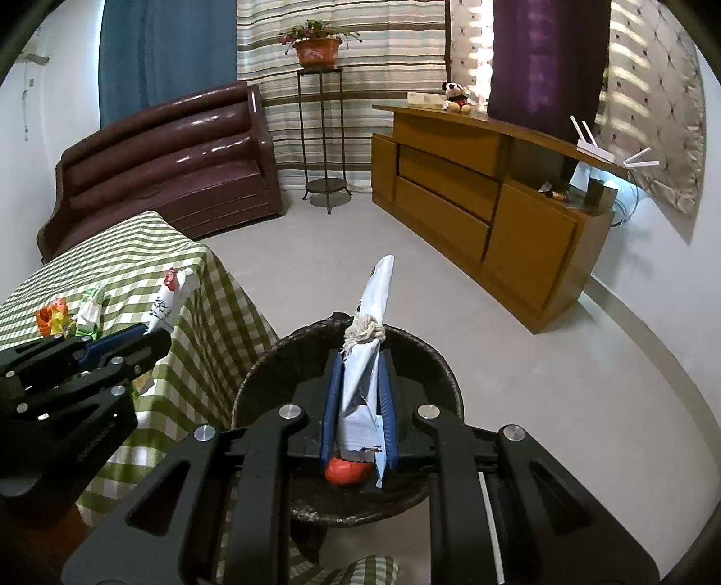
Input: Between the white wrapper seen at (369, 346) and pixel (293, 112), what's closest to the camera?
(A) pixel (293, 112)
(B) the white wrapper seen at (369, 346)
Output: (B) the white wrapper seen at (369, 346)
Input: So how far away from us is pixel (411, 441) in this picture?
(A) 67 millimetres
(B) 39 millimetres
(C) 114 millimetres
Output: (A) 67 millimetres
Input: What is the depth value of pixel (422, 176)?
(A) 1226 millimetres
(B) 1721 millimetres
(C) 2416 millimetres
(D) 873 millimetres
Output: (A) 1226 millimetres
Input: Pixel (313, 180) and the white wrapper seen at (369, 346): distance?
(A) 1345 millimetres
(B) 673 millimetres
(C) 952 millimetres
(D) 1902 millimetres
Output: (D) 1902 millimetres
